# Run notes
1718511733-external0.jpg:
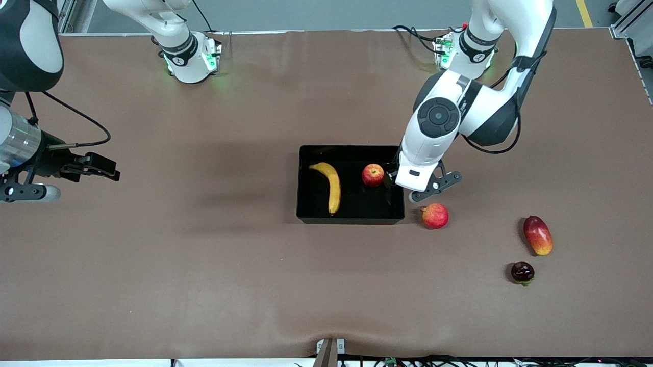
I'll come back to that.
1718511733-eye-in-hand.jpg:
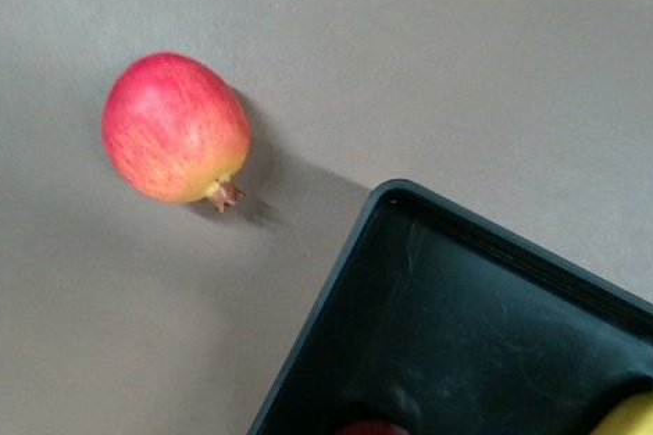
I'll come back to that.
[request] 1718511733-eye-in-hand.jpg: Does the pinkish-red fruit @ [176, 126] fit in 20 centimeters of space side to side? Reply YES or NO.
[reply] YES
